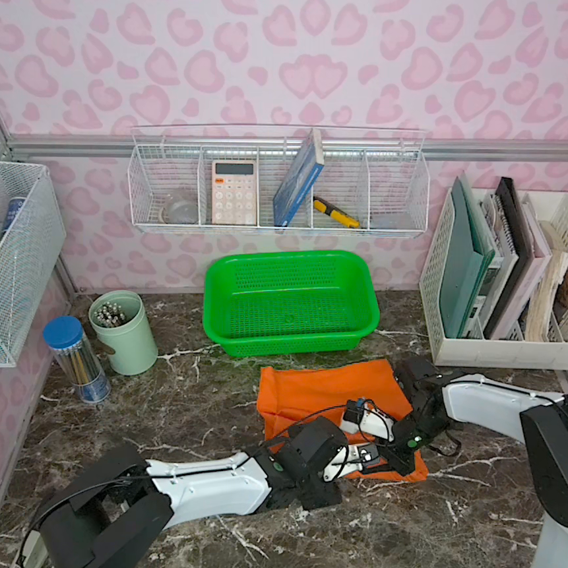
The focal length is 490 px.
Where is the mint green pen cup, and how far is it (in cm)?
(120, 315), 95.6 cm
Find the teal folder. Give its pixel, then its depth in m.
(468, 264), 0.882 m
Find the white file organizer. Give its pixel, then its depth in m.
(483, 276), 0.883 m
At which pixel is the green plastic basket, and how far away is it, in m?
(265, 303), 1.208 m
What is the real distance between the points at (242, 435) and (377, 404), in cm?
29.6
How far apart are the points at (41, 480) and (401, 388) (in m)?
0.69
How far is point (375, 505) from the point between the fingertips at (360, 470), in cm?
6.6
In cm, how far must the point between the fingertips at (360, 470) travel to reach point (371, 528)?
10.1
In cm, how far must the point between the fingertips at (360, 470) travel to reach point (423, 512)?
13.0
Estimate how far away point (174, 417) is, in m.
1.01
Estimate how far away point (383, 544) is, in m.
0.85
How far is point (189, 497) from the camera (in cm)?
51.1
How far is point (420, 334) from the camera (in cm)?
114.6
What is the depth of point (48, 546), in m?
0.48
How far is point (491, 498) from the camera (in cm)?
89.5
